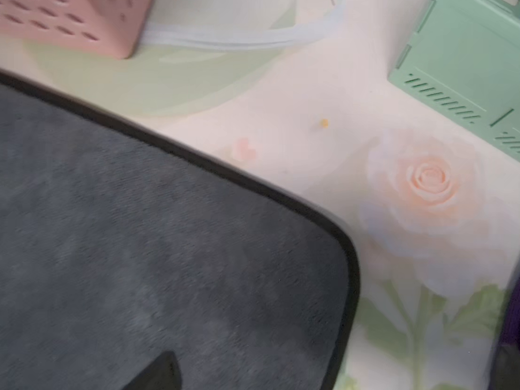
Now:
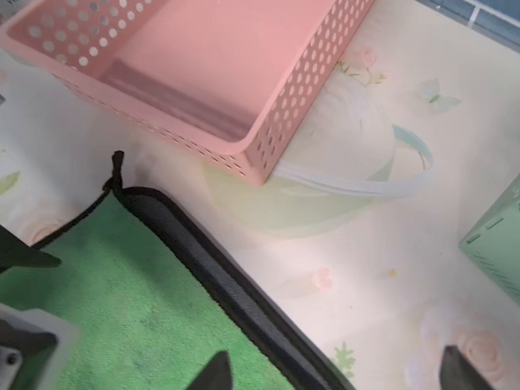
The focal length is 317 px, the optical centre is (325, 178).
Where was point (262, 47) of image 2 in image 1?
out of view
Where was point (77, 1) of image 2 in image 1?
out of view
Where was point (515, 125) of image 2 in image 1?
out of view
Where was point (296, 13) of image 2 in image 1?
out of view
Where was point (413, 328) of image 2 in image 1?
[358, 174]
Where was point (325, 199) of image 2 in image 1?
[224, 61]
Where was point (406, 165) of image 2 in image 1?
[312, 4]
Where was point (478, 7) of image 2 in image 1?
out of view
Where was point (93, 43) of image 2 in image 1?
out of view
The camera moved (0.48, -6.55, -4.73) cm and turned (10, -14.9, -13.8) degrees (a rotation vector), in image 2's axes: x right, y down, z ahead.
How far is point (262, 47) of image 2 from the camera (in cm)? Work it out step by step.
Match in image 1: out of view, so can't triangulate
Depth by eye ≈ 37.7 cm
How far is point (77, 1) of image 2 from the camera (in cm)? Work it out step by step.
Match in image 1: out of view, so can't triangulate
Depth by eye ≈ 31.2 cm
